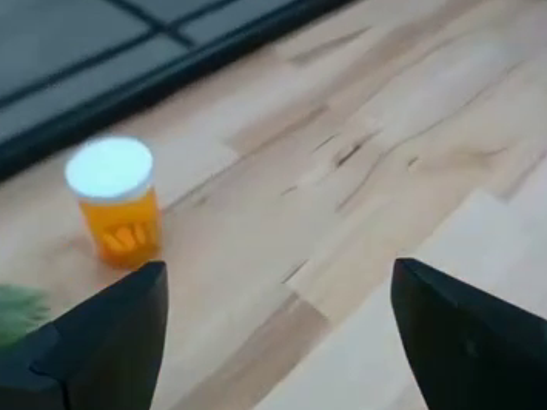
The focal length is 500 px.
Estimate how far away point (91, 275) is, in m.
0.291
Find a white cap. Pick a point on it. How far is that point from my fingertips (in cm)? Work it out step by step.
Where the fingertips would meet: at (285, 283), depth ≈ 11.0 cm
White cap: at (110, 165), depth ≈ 25.9 cm
Ahead = object depth − fingertip depth = 25.9 − 11.0 = 14.9 cm
Right of the fingertips ≈ -7.7 cm
Down from the fingertips ≈ -3.5 cm
Total distance = √(ahead² + right² + down²) = √(14.9² + (-7.7)² + (-3.5)²) = 17.1 cm
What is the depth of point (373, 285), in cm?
28.4
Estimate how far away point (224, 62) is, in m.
0.439
